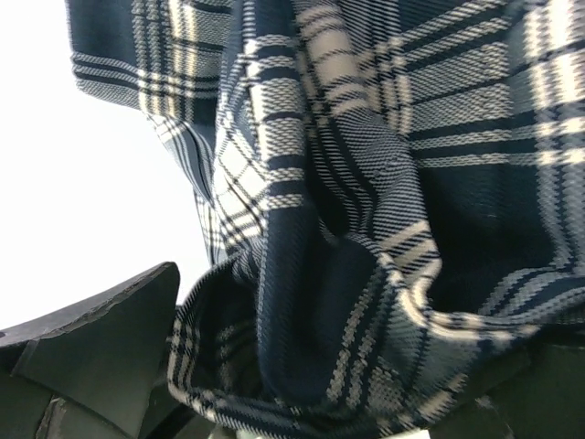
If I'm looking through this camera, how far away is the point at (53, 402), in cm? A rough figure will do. It's 7 cm away.
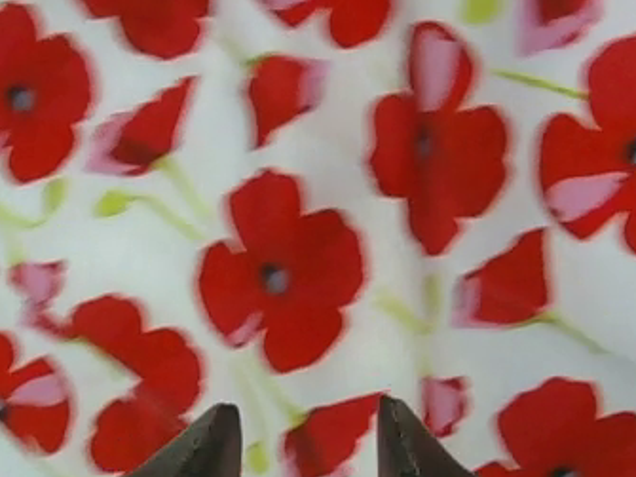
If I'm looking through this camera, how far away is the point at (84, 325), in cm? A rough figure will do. It's 27 cm away.
